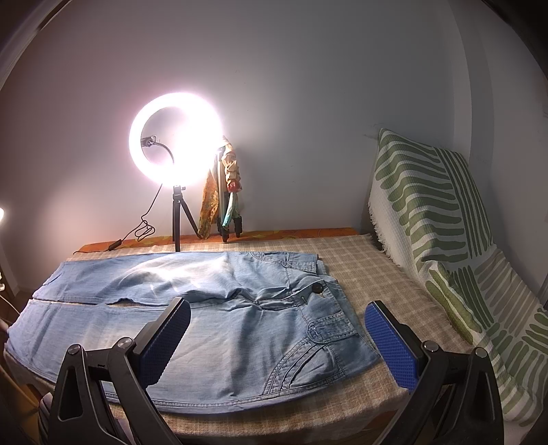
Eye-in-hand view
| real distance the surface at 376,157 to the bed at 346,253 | 17.0in |
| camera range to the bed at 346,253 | 25.6in |
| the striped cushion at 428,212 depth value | 23.9in |
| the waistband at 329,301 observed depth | 16.0in |
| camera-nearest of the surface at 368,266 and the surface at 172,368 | the surface at 172,368 |
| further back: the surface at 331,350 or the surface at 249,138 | the surface at 249,138 |
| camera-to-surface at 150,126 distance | 18.9in |
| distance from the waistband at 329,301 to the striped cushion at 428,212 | 20.8in |
